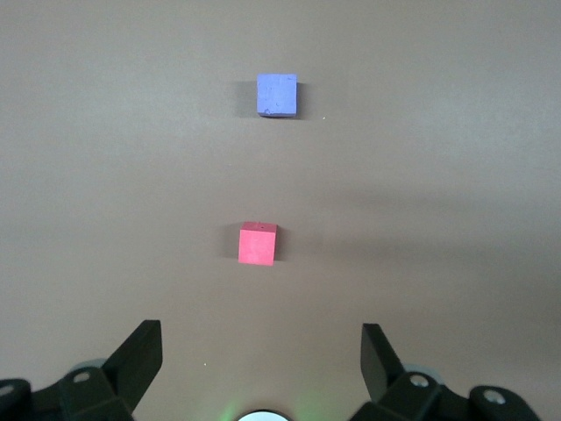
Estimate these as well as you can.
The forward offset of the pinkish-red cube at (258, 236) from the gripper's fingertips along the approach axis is 40.8 cm.
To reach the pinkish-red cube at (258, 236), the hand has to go left.
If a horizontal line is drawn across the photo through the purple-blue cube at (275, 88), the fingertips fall below it.
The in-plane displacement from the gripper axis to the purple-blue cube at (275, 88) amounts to 0.2 cm to the left and 22.4 cm up.
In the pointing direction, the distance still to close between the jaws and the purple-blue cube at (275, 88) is 38.1 cm.
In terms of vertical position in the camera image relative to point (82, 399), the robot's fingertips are further up.
